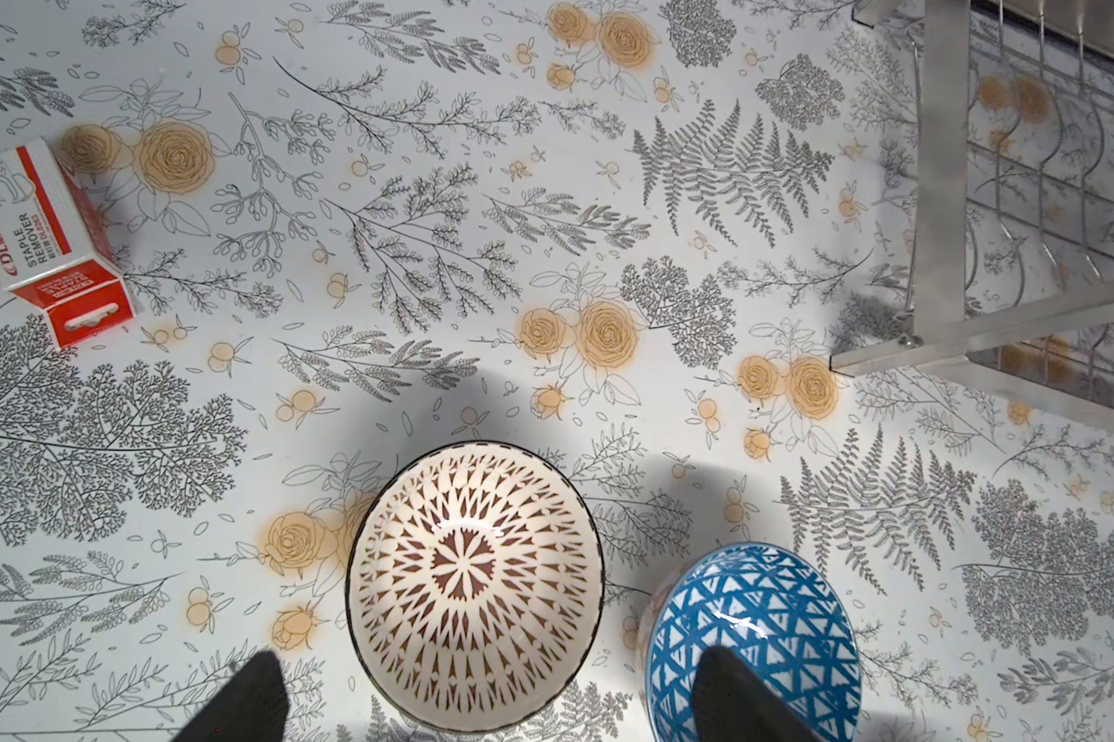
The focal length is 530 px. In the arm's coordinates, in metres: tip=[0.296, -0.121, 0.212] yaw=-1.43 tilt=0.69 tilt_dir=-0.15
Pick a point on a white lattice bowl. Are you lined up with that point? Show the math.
White lattice bowl: at (473, 585)
Spot straight below the gripper: (400, 550)
Gap right in the image ≈ 0.039 m
Gap up in the image ≈ -0.018 m
Image right, in the arm's axes = (cos(yaw), sin(yaw)) = (cos(-1.43), sin(-1.43)) = (0.140, -0.990)
Image up, in the arm's axes = (-sin(yaw), cos(yaw)) = (0.990, 0.140)
Move = gap right × image right + gap up × image up = 0.039 × (0.140, -0.990) + (-0.018) × (0.990, 0.140) = (-0.012, -0.041) m
Goal = tip + move = (0.296, -0.121) + (-0.012, -0.041) = (0.284, -0.162) m
Length of the move = √((-0.012)² + (-0.041)²) = 0.043 m
Lined up (within 0.02 m)? 0.043 ≥ 0.02, so no
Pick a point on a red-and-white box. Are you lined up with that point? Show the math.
Red-and-white box: at (40, 219)
Spot straight below the gripper: (400, 550)
Gap right in the image ≈ -0.168 m
Gap up in the image ≈ 0.142 m
Image right, in the arm's axes = (cos(yaw), sin(yaw)) = (cos(-1.43), sin(-1.43)) = (0.140, -0.990)
Image up, in the arm's axes = (-sin(yaw), cos(yaw)) = (0.990, 0.140)
Move = gap right × image right + gap up × image up = -0.168 × (0.140, -0.990) + 0.142 × (0.990, 0.140) = (0.117, 0.186) m
Goal = tip + move = (0.296, -0.121) + (0.117, 0.186) = (0.413, 0.065) m
Length of the move = √(0.117² + 0.186²) = 0.220 m
Lined up (within 0.02 m)? 0.220 ≥ 0.02, so no
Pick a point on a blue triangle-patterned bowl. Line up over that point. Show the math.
Blue triangle-patterned bowl: at (753, 602)
Spot straight below the gripper: (400, 550)
Gap right in the image ≈ 0.199 m
Gap up in the image ≈ -0.031 m
Image right, in the arm's axes = (cos(yaw), sin(yaw)) = (cos(-1.43), sin(-1.43)) = (0.140, -0.990)
Image up, in the arm's axes = (-sin(yaw), cos(yaw)) = (0.990, 0.140)
Move = gap right × image right + gap up × image up = 0.199 × (0.140, -0.990) + (-0.031) × (0.990, 0.140) = (-0.003, -0.201) m
Goal = tip + move = (0.296, -0.121) + (-0.003, -0.201) = (0.293, -0.322) m
Length of the move = √((-0.003)² + (-0.201)²) = 0.201 m
Already lined up (within 0.02 m)? 0.201 ≥ 0.02, so no
